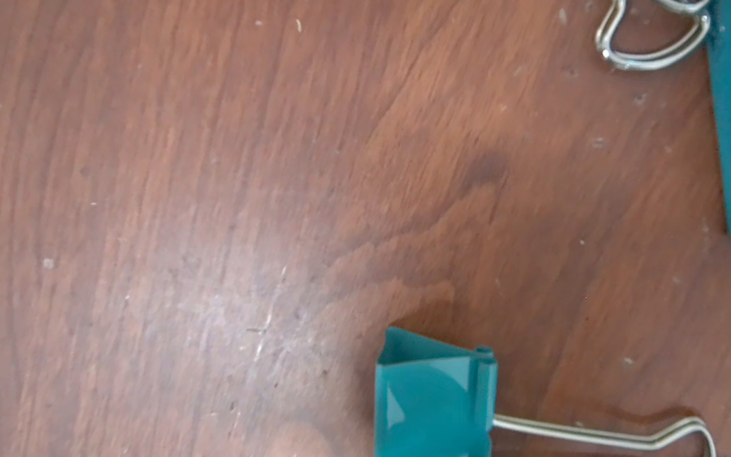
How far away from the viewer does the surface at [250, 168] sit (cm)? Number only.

11.4

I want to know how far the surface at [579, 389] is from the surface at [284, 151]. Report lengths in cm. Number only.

8.7

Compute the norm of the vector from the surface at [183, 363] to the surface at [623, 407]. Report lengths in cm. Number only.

10.8

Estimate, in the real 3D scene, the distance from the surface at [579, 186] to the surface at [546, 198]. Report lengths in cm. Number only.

0.7

